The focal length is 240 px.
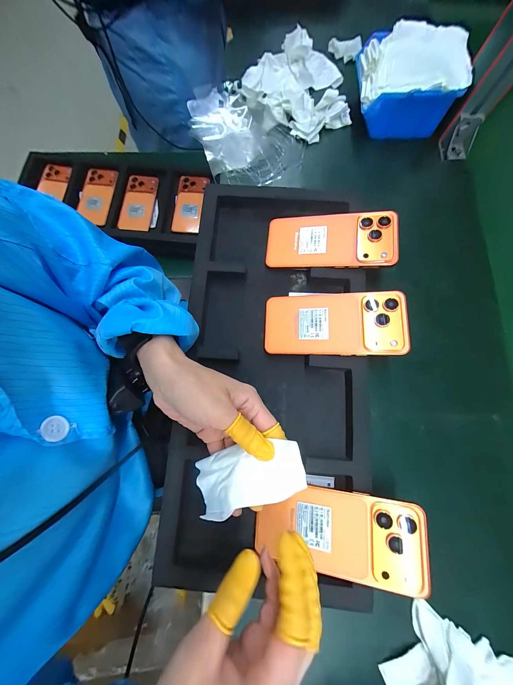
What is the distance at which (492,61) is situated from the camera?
291 mm

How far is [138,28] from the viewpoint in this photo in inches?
22.68

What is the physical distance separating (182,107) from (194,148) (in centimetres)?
8.0

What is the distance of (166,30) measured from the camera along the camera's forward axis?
20.00 inches

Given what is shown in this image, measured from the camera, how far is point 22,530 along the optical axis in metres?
0.17

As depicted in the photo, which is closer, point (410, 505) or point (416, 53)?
point (410, 505)

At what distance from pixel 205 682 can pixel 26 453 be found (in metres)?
0.18

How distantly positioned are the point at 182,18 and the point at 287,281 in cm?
57.5

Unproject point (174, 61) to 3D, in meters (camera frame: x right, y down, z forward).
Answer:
(-0.180, -0.617, 0.526)

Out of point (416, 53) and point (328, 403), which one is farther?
point (416, 53)

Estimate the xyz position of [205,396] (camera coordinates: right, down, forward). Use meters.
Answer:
(-0.040, 0.042, 0.187)

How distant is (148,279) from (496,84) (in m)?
0.50

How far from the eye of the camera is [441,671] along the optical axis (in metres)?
0.23

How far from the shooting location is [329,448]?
0.27 metres

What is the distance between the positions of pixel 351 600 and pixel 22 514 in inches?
11.71

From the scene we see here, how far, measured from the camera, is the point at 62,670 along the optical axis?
0.23m

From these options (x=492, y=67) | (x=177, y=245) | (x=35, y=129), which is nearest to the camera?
(x=492, y=67)

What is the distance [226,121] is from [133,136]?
57.4 centimetres

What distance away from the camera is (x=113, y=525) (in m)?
0.26

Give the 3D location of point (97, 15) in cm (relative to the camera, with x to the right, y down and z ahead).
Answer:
(-31.7, -65.4, 47.8)

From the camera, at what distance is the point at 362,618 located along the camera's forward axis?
0.871 ft

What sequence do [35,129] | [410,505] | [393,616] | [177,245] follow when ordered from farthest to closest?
[35,129]
[177,245]
[393,616]
[410,505]

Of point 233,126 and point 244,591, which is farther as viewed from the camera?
point 233,126
